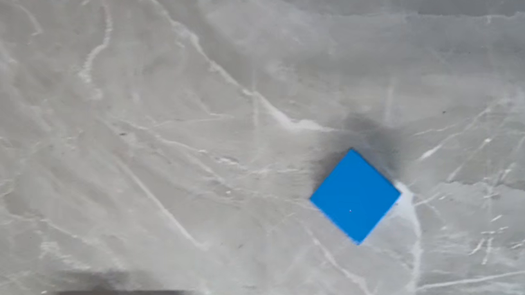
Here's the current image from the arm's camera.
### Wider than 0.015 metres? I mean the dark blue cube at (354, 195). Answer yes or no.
yes

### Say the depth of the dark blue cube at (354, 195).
0.192 metres

